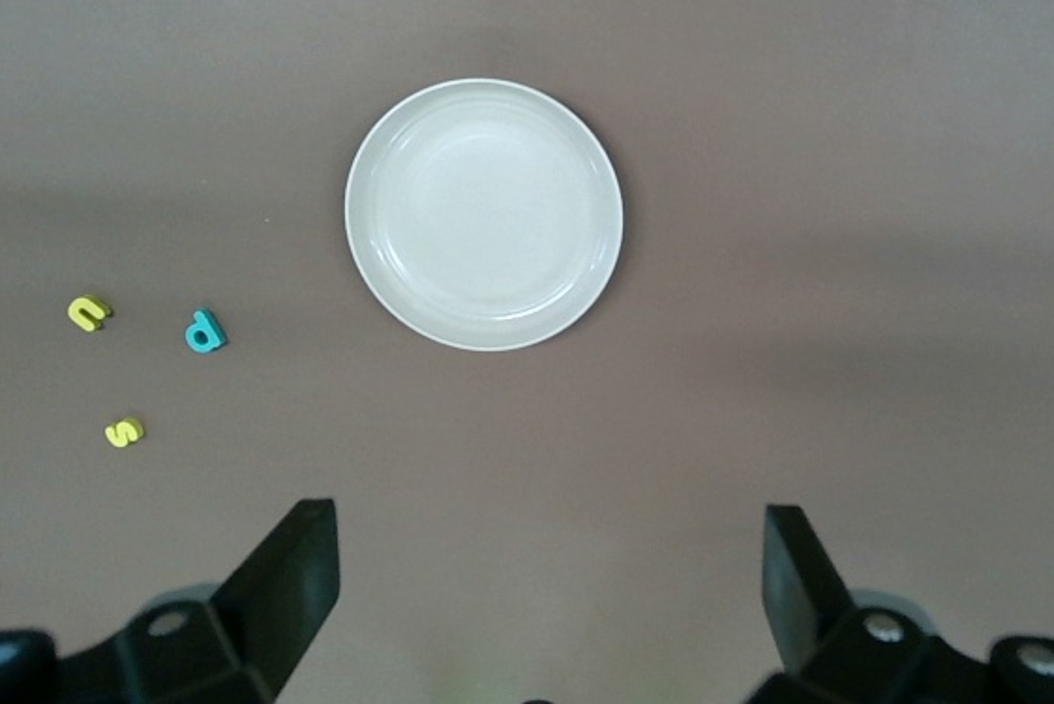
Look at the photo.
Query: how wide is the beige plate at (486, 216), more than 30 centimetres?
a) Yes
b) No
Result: b
